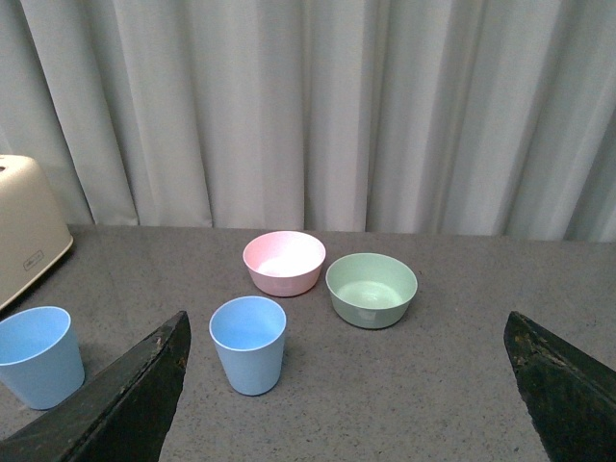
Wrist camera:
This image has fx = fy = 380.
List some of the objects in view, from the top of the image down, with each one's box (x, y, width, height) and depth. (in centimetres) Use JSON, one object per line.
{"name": "gray curtain", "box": [0, 0, 616, 242], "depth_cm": 64.1}
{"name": "cream toaster", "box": [0, 155, 73, 155], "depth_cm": 54.5}
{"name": "pink plastic bowl", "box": [244, 231, 81, 65], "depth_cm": 60.6}
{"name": "green plastic bowl", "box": [325, 253, 93, 76], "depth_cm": 54.9}
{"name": "blue plastic cup", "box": [210, 296, 76, 100], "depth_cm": 42.1}
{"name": "blue plastic cup", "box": [0, 306, 85, 104], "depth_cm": 35.8}

